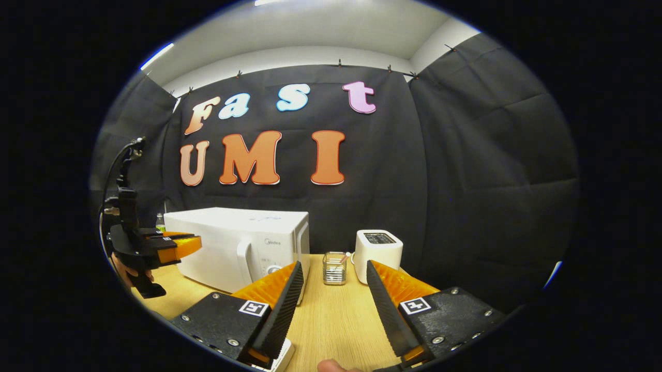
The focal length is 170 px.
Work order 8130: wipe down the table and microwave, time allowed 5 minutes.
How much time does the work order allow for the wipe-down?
5 minutes
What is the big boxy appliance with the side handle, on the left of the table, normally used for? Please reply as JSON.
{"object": "microwave oven", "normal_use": "heating or cooking food"}
Quick one: depth of the spot at pixel x=333, y=259, in m?
0.487
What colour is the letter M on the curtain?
The letter M is orange.
Figure out whether the spot at pixel x=243, y=182 or the spot at pixel x=210, y=244 is nearer the camera.
spot at pixel x=210, y=244
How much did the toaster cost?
Can't tell from the photo.
Range to the white toaster at x=377, y=248, in m?
0.404
